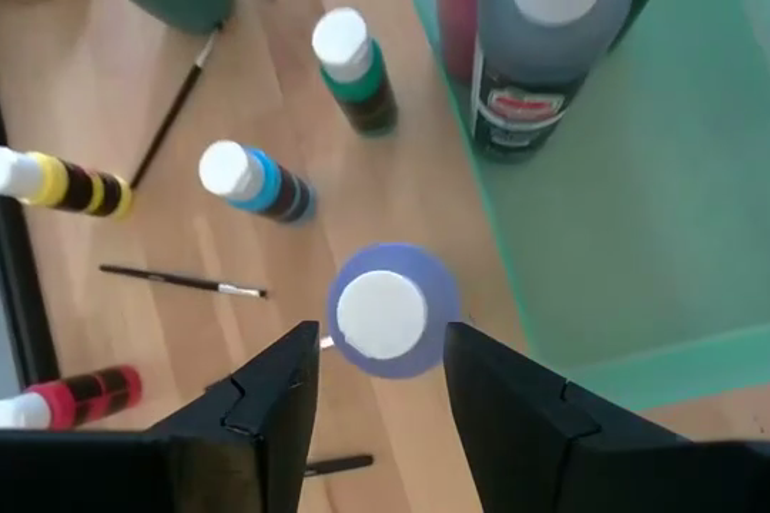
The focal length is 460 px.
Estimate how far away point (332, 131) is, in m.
0.32
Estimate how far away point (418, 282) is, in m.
0.14
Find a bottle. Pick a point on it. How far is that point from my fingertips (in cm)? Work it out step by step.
Where the fingertips would meet: at (380, 342), depth ≈ 11.0 cm
Bottle: at (243, 177), depth ≈ 22.5 cm
Ahead = object depth - fingertip depth = 22.5 - 11.0 = 11.5 cm
Right of the fingertips ≈ -5.6 cm
Down from the fingertips ≈ -6.0 cm
Distance = sqrt(ahead^2 + right^2 + down^2) = sqrt(11.5^2 + (-5.6)^2 + (-6.0)^2) = 14.1 cm
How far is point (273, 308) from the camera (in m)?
0.32
